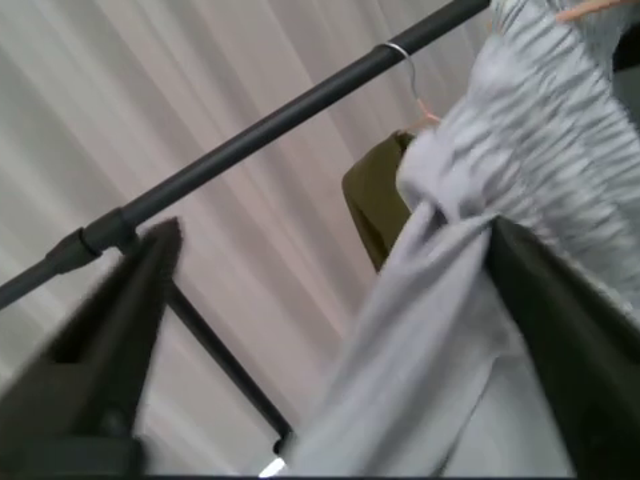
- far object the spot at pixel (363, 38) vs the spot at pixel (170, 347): The spot at pixel (170, 347)
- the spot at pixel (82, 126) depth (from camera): 954 mm
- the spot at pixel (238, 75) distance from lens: 996 mm
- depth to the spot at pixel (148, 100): 970 mm
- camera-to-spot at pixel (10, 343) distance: 1078 mm
